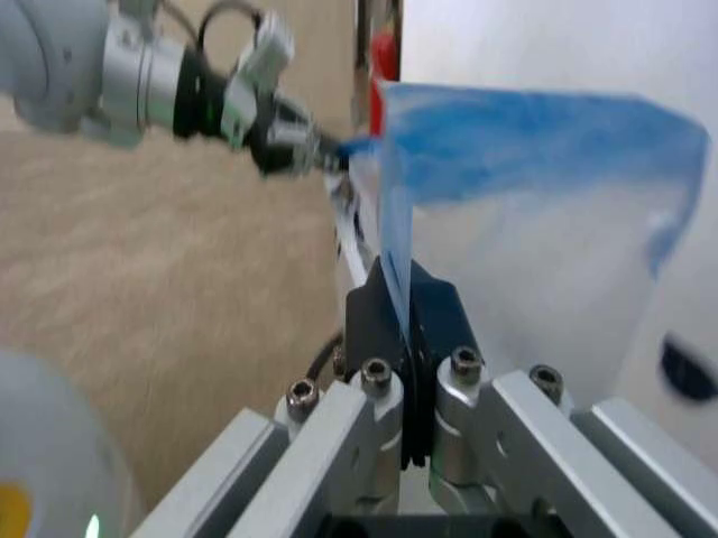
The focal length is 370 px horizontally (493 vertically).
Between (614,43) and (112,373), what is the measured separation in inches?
34.80

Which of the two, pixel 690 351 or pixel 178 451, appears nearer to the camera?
pixel 690 351

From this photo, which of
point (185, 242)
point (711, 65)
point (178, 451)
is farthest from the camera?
point (185, 242)

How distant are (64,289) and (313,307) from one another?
564 millimetres

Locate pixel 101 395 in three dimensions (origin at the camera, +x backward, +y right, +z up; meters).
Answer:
(-0.632, -0.443, -0.161)

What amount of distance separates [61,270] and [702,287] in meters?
1.191

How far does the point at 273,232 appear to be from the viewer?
111.0 cm

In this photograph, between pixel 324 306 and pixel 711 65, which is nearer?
pixel 711 65

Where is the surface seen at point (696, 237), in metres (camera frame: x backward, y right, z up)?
(-0.401, 0.382, 0.029)

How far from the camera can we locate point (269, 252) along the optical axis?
3.373 ft

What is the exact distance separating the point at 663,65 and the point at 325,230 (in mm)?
866

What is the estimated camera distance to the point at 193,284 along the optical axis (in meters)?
0.886

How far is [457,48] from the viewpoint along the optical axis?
2.500ft

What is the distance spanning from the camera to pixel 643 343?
0.467 m

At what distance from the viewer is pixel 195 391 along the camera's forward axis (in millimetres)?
656

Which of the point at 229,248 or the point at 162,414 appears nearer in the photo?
the point at 162,414

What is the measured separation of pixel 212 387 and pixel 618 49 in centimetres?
73.1

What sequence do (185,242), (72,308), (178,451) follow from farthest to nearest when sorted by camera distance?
1. (185,242)
2. (72,308)
3. (178,451)

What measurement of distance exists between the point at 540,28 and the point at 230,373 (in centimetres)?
69.2

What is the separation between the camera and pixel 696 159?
39.4 cm

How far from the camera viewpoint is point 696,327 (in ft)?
1.347

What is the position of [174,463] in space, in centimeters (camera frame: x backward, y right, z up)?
(-55.8, -27.8, -22.1)

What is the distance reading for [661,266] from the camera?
0.438m
